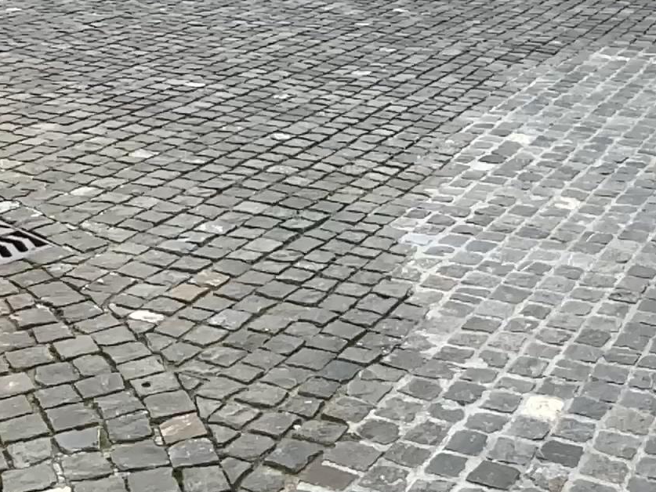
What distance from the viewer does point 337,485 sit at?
2739mm

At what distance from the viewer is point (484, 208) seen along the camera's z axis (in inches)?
176

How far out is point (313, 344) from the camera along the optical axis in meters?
3.41

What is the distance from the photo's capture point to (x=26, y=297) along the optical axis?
376cm

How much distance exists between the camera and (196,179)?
4774 millimetres

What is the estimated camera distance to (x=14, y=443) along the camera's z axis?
2.94 meters

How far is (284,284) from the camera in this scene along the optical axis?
3.80 m

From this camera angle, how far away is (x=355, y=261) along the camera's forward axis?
13.1ft

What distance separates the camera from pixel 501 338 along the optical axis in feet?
11.3
